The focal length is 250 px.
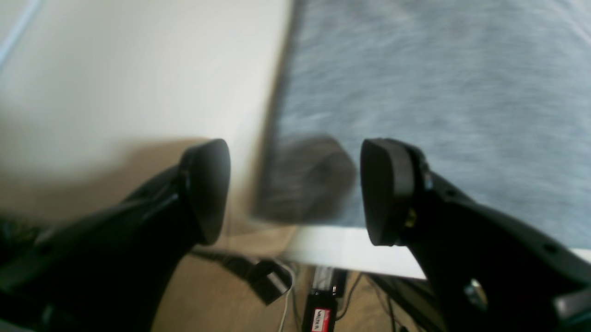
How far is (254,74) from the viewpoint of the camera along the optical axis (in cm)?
11.5

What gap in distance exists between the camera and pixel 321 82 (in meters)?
0.122

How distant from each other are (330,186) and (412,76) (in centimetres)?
7.1

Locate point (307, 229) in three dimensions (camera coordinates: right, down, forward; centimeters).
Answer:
(0.3, 2.9, 12.2)

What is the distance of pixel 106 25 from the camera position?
0.103 meters

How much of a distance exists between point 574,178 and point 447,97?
0.090m

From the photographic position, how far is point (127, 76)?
4.15 inches

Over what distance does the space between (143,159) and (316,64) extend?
90 mm

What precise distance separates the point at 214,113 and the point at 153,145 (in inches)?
1.16

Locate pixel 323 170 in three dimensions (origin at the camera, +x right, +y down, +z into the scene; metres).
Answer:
(0.011, 0.001, 0.122)

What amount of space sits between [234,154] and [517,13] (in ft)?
0.564

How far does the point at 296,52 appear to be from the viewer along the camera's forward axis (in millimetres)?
119

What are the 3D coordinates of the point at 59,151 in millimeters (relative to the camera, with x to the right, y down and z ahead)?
(-101, -7, 104)

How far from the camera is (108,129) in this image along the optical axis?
105 millimetres

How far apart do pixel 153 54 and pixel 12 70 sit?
0.182 feet

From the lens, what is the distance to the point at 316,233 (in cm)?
12.2

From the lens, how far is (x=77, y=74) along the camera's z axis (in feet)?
0.336

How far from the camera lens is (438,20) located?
5.13 inches
